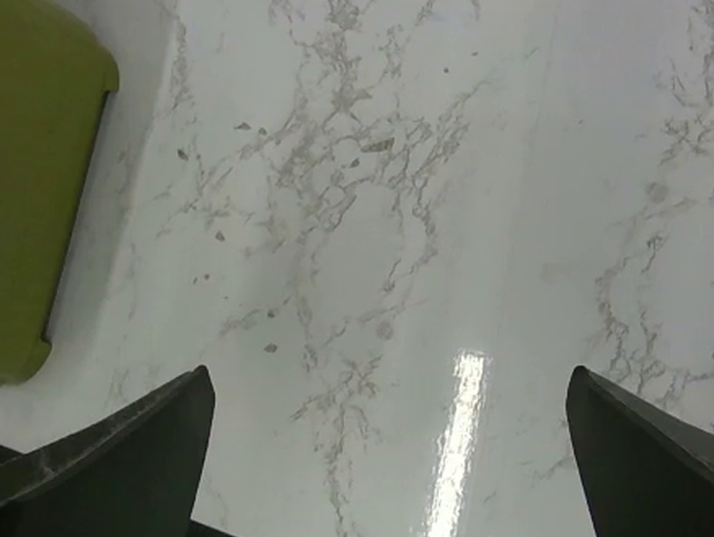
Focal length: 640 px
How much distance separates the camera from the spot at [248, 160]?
I'd estimate 52.0 cm.
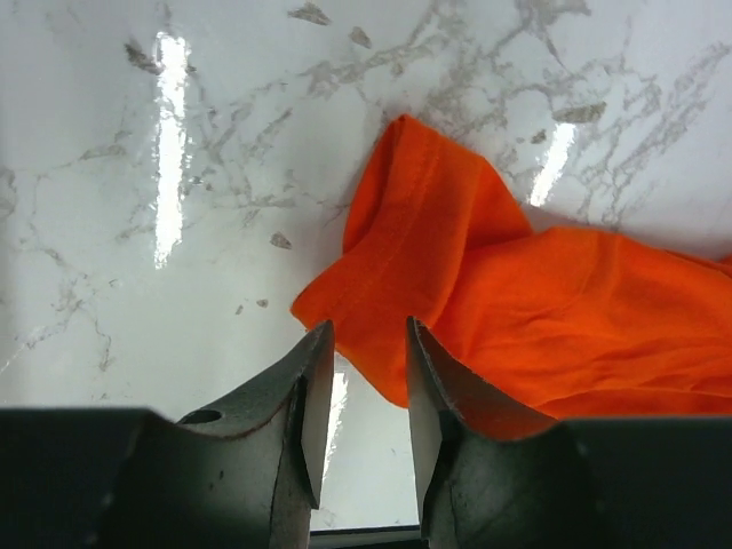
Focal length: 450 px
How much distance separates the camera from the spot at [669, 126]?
I'd estimate 21.6 cm.
